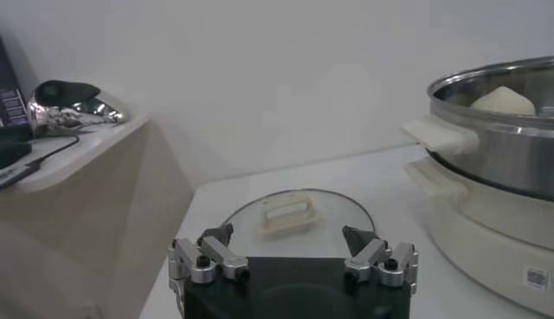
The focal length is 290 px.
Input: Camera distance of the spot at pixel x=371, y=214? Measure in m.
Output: 0.506
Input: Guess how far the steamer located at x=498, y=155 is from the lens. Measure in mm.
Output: 263
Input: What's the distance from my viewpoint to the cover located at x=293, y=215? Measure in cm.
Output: 47.6
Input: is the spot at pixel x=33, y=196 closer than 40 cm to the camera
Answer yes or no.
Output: No
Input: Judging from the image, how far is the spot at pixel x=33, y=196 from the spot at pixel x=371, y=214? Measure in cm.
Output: 85.5
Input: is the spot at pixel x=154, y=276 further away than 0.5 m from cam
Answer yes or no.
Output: Yes
